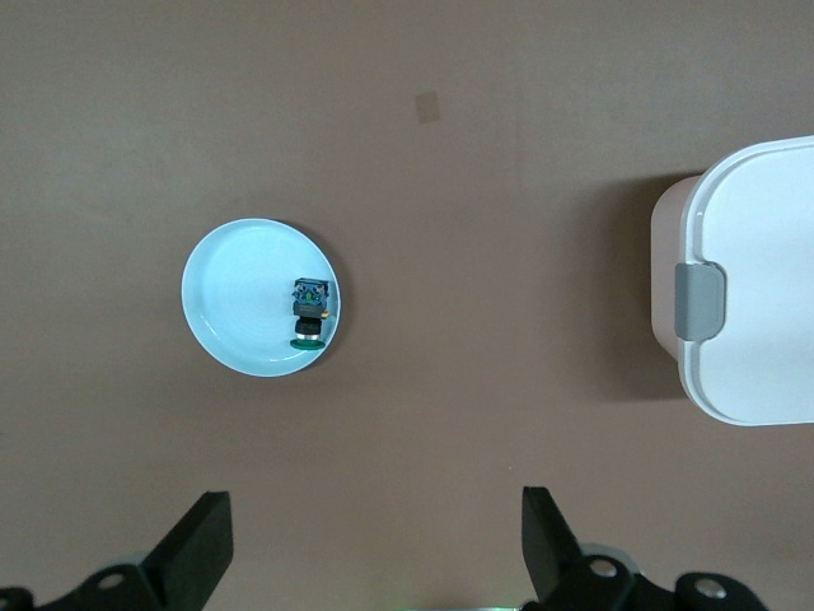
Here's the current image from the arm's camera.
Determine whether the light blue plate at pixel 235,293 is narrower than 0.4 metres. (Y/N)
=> Y
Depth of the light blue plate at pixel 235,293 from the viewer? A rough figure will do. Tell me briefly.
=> The camera sees the light blue plate at pixel 235,293 at a depth of 23 inches.
